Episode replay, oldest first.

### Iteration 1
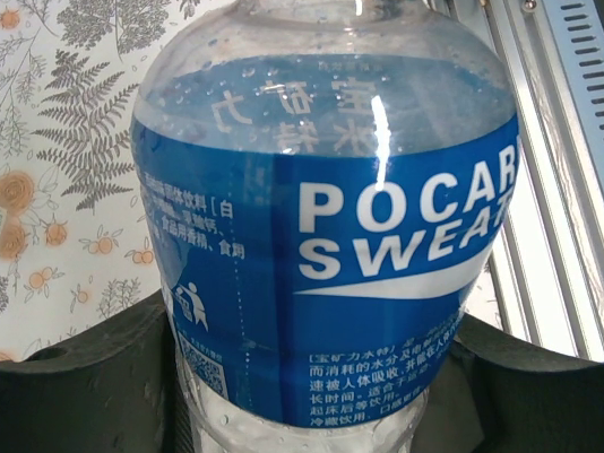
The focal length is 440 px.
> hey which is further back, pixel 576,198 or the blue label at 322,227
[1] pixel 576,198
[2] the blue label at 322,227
1
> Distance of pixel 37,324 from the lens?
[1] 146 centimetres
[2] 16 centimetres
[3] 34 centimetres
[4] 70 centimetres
3
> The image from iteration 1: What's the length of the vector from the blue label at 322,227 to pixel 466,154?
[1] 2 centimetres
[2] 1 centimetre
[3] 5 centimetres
1

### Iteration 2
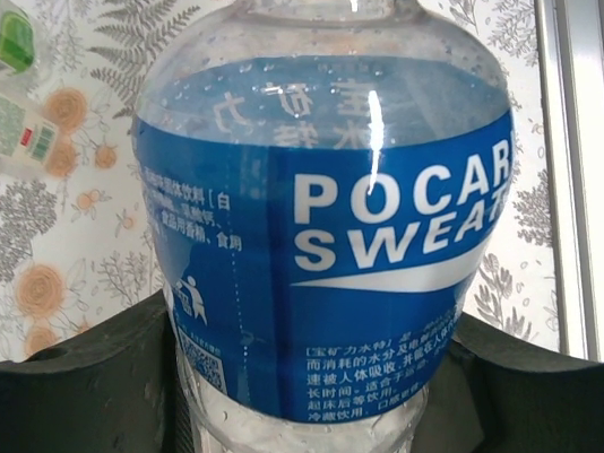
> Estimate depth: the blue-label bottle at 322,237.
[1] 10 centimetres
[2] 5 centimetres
2
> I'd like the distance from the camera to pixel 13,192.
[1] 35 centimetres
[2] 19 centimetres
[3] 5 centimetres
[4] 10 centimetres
1
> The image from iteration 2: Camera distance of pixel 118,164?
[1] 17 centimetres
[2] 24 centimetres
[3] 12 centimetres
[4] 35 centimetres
4

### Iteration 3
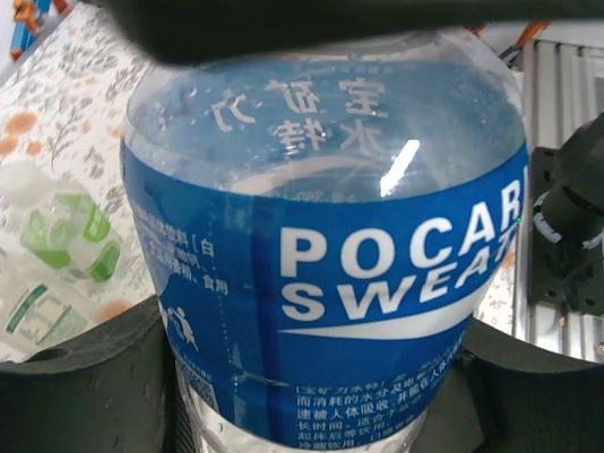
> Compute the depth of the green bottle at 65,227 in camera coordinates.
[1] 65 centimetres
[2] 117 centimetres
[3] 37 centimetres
3
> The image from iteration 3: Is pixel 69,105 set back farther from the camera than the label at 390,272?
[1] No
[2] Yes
2

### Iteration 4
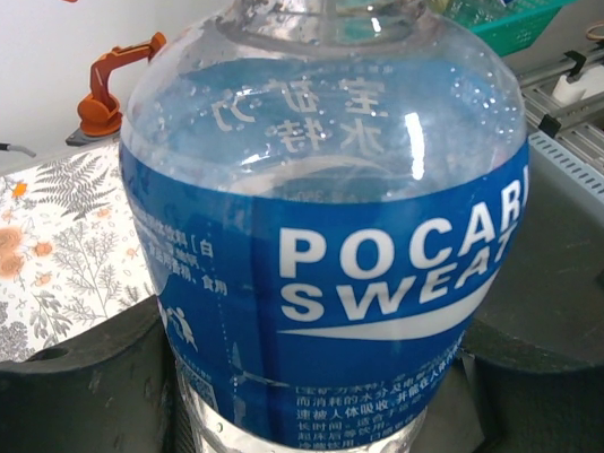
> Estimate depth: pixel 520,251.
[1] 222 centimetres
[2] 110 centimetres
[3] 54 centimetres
3
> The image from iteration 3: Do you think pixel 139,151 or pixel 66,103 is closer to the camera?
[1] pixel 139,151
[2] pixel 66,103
1
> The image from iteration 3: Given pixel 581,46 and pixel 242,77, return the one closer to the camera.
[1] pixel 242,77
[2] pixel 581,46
1
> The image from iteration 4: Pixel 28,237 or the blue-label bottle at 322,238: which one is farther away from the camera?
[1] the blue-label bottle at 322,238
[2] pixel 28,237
2
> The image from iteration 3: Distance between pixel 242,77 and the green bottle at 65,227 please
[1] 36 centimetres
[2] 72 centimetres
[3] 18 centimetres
1
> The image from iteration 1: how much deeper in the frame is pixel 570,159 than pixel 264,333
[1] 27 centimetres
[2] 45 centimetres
1
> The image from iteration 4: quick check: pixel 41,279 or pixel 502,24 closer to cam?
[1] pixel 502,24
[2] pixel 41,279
2
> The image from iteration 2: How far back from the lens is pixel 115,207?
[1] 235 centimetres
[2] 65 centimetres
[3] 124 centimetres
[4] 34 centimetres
4
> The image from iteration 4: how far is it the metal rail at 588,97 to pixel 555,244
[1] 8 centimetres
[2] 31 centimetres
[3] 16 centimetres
2
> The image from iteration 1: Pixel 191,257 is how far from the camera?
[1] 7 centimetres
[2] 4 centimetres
1
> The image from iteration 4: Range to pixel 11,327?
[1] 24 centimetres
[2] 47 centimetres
2
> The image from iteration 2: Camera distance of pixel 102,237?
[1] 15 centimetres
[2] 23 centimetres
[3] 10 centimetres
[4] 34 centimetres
4
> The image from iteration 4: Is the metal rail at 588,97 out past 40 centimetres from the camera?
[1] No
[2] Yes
2
